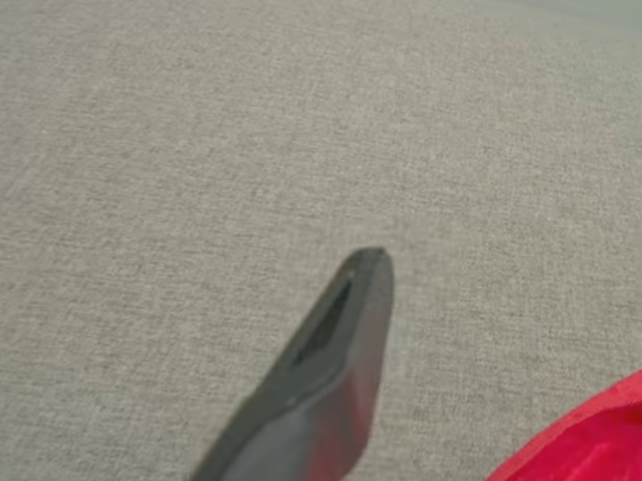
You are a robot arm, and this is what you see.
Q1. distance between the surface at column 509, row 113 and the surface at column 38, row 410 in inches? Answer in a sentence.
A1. It's about 8.1 inches.

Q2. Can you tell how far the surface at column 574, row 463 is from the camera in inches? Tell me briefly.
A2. About 6.5 inches from the camera.

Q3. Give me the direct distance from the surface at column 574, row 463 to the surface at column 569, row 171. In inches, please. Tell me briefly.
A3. Somewhere around 5.6 inches.

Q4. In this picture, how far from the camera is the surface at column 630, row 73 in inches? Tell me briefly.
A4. 13.6 inches.

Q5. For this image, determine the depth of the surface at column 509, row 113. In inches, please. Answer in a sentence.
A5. I'd estimate 11.9 inches.

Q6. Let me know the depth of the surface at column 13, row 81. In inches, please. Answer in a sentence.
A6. It's 12.3 inches away.

